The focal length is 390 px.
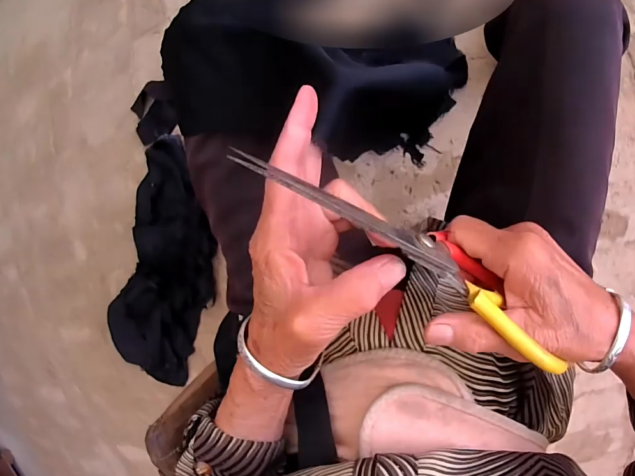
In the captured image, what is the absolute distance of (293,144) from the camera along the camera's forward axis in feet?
0.66

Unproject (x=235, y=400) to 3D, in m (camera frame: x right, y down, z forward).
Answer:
(-0.058, 0.106, 0.244)

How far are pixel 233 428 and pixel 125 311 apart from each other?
0.77 meters

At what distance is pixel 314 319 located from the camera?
0.19 meters

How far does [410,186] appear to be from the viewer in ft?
2.41

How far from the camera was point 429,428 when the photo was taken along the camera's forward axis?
0.808 feet

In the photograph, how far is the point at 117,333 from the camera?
3.132 ft

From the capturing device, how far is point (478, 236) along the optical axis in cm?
20.5

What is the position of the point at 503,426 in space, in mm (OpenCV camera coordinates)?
(141, 145, 253)

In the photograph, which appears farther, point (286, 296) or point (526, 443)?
point (526, 443)

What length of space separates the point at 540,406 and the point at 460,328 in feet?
0.51

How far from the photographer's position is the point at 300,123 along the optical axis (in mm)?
202

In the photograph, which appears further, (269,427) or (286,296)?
(269,427)

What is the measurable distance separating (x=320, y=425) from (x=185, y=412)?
146mm

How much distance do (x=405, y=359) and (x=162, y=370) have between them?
0.84 meters

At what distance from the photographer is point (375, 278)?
188 millimetres

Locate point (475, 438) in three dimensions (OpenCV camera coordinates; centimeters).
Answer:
(11.2, 14.6, 24.2)

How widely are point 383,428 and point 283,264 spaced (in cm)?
14.0

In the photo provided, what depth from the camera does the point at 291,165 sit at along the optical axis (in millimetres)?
202

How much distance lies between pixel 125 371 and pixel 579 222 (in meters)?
1.16
